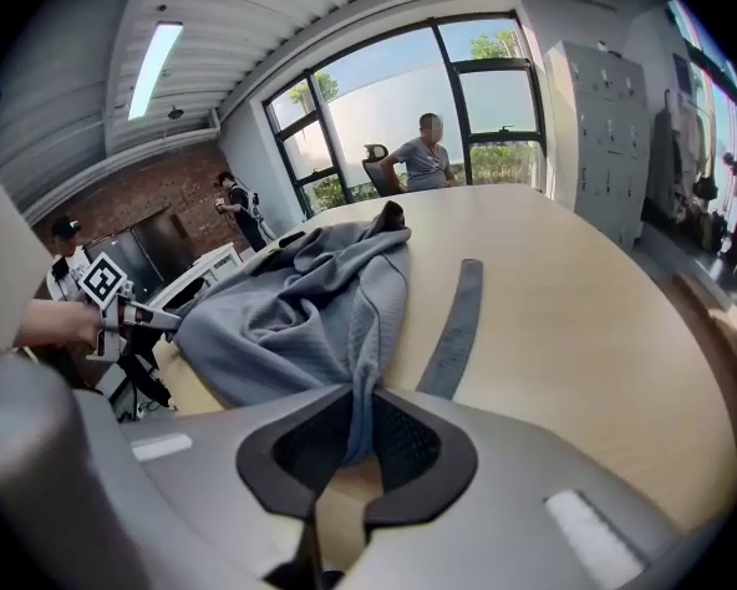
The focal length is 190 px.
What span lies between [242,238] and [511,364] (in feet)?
12.56

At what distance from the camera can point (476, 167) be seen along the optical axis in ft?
5.66

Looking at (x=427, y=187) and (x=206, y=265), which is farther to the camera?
(x=427, y=187)

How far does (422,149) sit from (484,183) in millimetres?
1025

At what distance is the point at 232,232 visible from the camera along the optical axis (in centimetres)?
274.0

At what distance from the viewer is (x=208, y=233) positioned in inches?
93.60

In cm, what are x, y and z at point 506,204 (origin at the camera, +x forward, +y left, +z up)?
(39.0, -35.2, 23.0)

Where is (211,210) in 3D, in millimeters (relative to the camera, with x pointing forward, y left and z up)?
(2348, 2554, 1368)

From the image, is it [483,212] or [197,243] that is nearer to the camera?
[483,212]

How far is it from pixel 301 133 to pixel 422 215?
2879 mm

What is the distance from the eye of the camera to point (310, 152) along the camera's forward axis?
2261 mm

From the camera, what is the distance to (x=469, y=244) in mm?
277

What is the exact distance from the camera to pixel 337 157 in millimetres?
2180

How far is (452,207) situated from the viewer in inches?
18.34

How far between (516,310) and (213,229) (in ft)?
12.07

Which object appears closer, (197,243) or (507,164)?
(507,164)

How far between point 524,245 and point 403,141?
7.785 feet

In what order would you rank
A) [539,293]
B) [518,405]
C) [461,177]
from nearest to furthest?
1. [518,405]
2. [539,293]
3. [461,177]

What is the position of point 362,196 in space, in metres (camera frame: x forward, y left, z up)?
(2.474, 0.077, 1.406)

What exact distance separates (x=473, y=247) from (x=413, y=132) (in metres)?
2.34

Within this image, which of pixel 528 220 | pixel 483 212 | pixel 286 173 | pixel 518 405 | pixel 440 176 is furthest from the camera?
pixel 286 173

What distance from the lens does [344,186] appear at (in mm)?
2412

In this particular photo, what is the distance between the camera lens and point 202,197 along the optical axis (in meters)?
2.18
